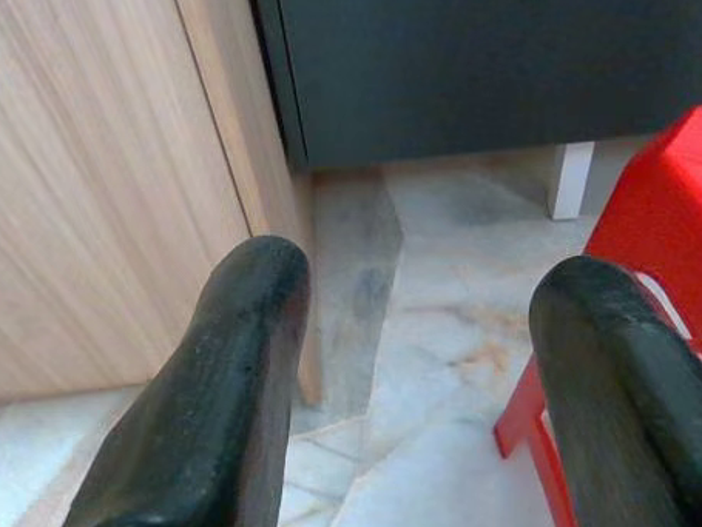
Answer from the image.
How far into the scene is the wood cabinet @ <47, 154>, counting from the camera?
About 17.9 inches
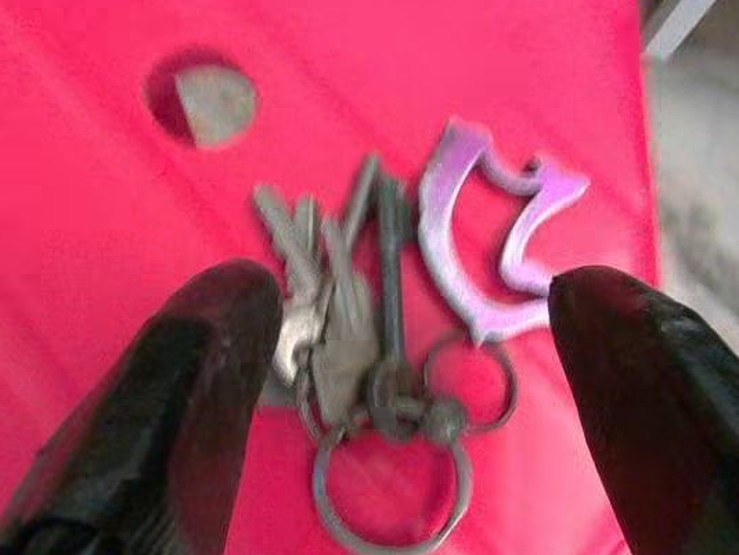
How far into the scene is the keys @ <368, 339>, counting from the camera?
About 4.8 inches
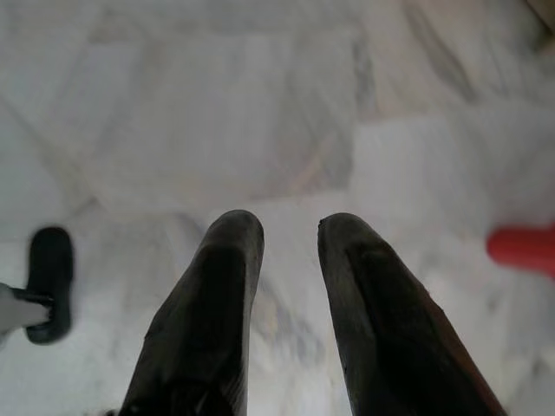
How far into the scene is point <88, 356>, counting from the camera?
About 23.9 inches
